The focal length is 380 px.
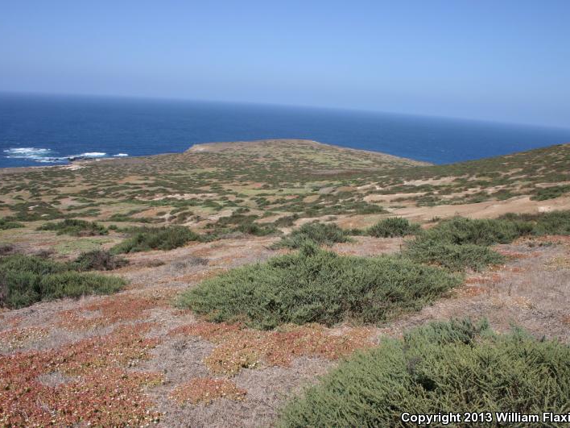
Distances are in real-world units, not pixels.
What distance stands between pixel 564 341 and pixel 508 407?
125 inches

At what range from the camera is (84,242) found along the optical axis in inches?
847

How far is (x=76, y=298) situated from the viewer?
1007 centimetres

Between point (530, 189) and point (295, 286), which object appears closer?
point (295, 286)

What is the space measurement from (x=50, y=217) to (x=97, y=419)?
33172mm

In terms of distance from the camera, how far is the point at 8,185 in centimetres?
5073

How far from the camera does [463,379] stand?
360cm

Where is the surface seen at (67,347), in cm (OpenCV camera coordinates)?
(-375, 231, 654)

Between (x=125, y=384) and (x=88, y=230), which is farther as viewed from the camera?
(x=88, y=230)

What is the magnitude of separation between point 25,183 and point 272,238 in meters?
49.5

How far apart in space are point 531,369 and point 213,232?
785 inches

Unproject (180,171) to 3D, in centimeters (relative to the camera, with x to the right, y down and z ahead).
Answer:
(-1792, -733, 6514)

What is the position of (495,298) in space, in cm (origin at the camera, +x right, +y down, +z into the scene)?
(437, 175, 782)

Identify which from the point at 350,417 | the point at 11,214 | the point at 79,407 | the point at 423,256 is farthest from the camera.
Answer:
the point at 11,214

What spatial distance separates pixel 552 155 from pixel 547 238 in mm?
34603

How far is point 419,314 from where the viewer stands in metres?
7.47

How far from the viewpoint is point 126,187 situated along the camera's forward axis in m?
48.6

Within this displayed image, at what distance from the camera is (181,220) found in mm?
29254

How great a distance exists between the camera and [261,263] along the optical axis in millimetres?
10643

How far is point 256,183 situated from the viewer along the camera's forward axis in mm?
50486

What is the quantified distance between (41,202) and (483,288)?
42.4m

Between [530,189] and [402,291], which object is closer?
[402,291]

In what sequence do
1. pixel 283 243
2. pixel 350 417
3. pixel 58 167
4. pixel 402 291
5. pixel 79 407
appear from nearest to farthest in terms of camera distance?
1. pixel 350 417
2. pixel 79 407
3. pixel 402 291
4. pixel 283 243
5. pixel 58 167
